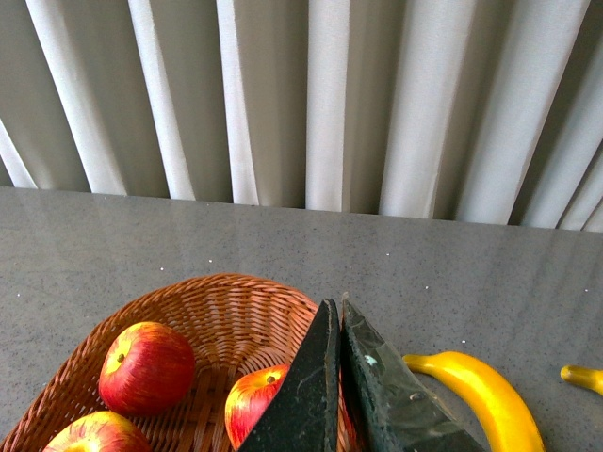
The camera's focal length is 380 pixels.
If the banana near <503, 414> and the apple near <147, 372> swapped places, on which side of the banana near <503, 414> would the apple near <147, 372> then be in the image, left or right?
right

Which direction, right or left, must x grow across the image so that the apple near <147, 372> gets a smaller x than the banana near <503, 414>?
right

